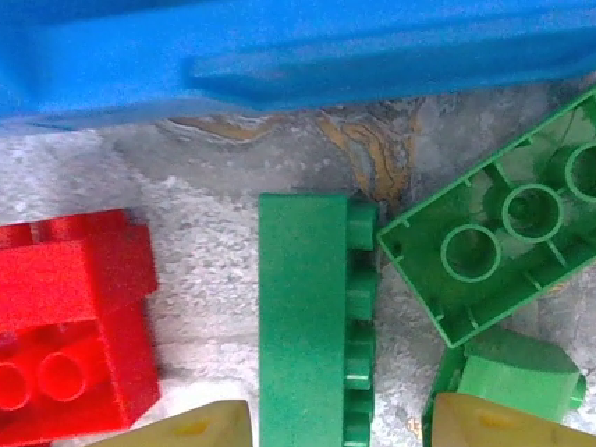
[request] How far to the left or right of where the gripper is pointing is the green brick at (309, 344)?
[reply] Something like 7 mm left.
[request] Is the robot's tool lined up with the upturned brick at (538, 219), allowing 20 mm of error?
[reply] Nope
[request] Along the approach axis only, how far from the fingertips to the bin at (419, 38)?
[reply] The bin at (419, 38) is 22 mm ahead.
